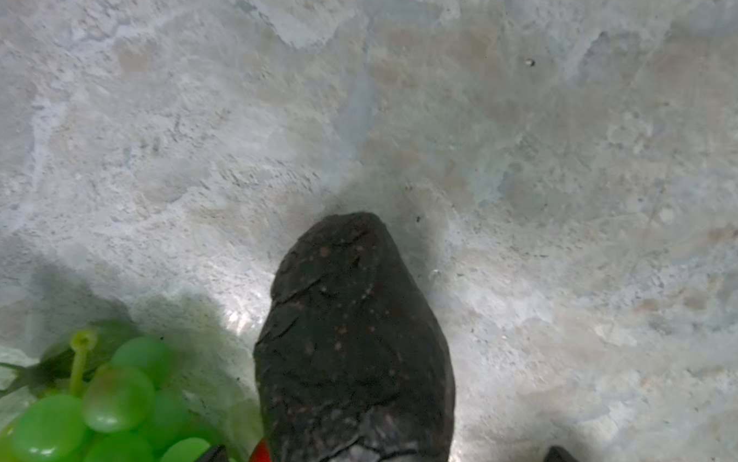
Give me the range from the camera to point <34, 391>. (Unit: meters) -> Maybe 0.123 meters.
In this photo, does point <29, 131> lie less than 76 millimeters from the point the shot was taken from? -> No
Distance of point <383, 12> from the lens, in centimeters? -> It's roughly 11.7 centimeters from the lens.
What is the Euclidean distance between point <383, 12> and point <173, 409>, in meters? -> Approximately 0.141 meters.
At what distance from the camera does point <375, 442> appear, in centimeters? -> Maybe 8.7 centimeters.
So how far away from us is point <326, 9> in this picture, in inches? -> Maybe 4.7 inches.
